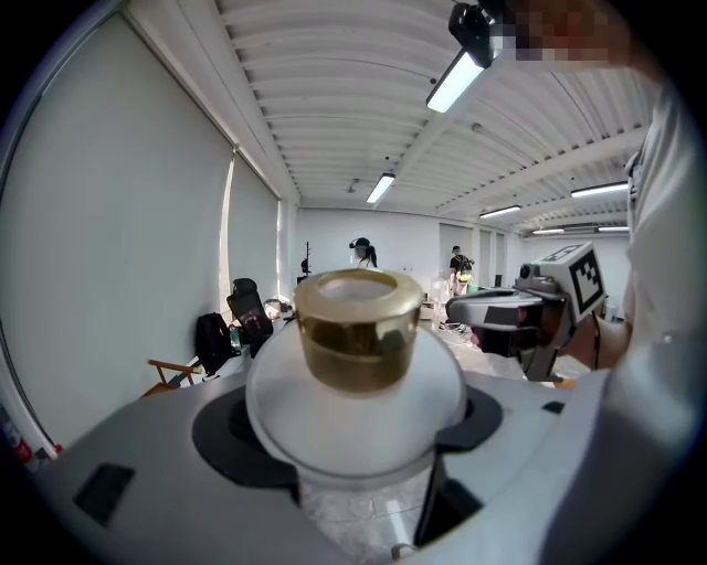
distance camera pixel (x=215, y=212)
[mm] about 1302 millimetres
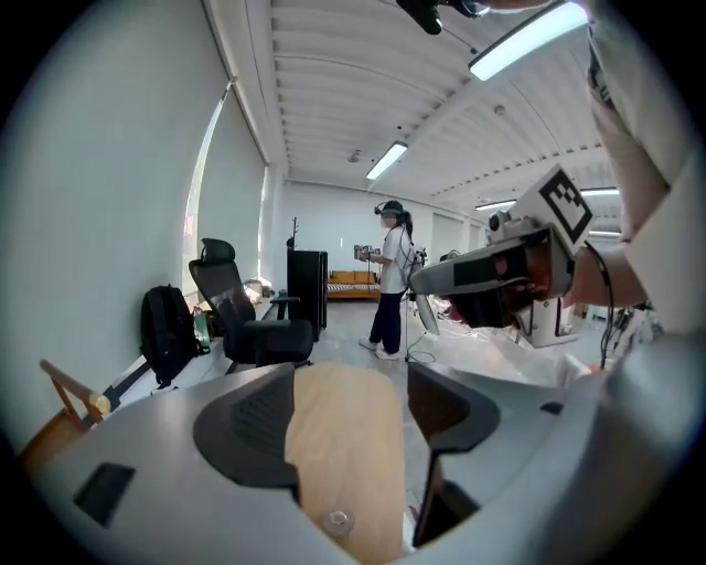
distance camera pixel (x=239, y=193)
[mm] about 1655 millimetres
